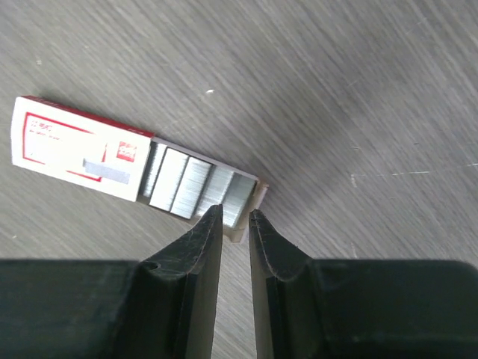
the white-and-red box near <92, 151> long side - 69 mm.
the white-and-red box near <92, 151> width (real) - 39 mm.
